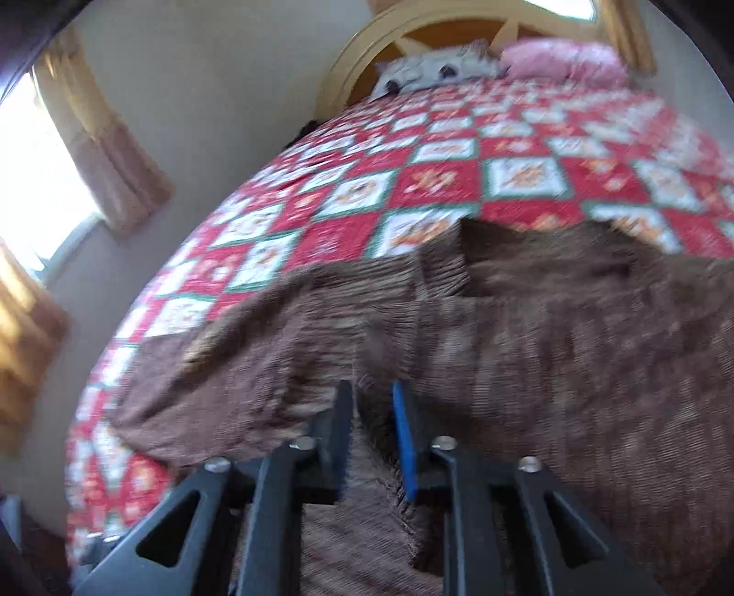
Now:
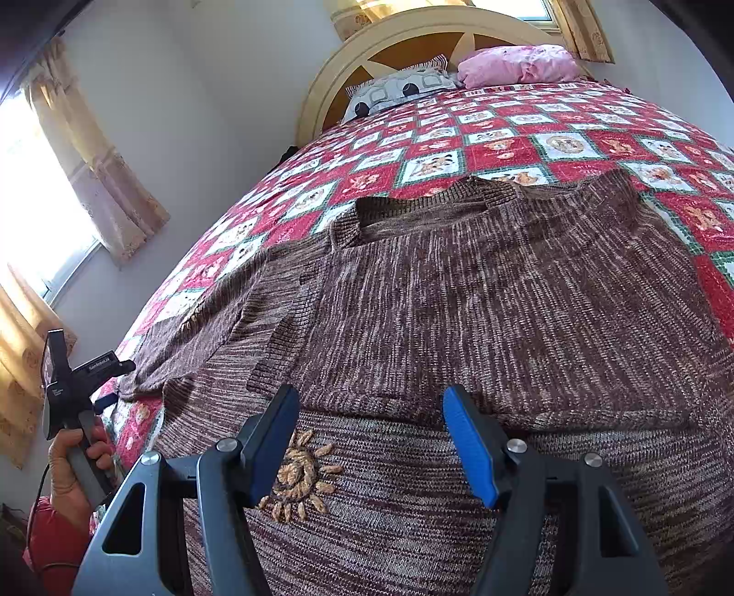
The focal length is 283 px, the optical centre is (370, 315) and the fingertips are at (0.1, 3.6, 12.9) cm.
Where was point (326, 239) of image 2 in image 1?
[408, 273]
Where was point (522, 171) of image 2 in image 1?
[640, 214]
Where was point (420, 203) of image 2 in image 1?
[542, 244]
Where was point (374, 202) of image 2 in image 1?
[479, 227]
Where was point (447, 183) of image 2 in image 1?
[559, 211]
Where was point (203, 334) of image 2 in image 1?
[217, 390]
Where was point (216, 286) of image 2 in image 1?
[231, 313]
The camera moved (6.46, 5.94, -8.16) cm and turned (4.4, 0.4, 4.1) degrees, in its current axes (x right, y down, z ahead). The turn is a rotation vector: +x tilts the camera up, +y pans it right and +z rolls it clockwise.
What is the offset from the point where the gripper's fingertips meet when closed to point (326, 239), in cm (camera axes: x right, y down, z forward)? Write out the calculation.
Match in image 1: (408, 273)
Lens distortion: small
With the camera's turn undone = (408, 273) rotated by (-4.4, -0.4, -4.1) degrees = (403, 293)
Parallax in x = 403 − 326 = 77 px
Pixels from centre = 403 − 370 = 33 px
Depth = (focal length × move right − pixels from centre × move ahead) ÷ parallax = (283 × 6.46 − 33 × (-8.16)) ÷ 77 = (1828.18 − (-269.28)) ÷ 77 = 2097.46 ÷ 77 = 27.2 cm
Right of the camera ≈ -4.4 cm
Down from the camera ≈ -7.6 cm
Offset = (right, down, depth) − fingertips = (-4.4, -7.6, 27.2) − (0.1, 3.6, 12.9) = (-4.5, -11.2, 14.3) cm
Between the fingers? no
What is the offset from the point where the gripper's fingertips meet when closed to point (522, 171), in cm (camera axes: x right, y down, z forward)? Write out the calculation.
Match in image 1: (640, 214)
Lens distortion: too large to triangulate
Estimated depth ≈ 23.4 cm
Right of the camera ≈ 15.8 cm
Down from the camera ≈ -15.0 cm
Offset = (right, down, depth) − fingertips = (15.8, -15.0, 23.4) − (0.1, 3.6, 12.9) = (15.7, -18.6, 10.5) cm
Between the fingers? no
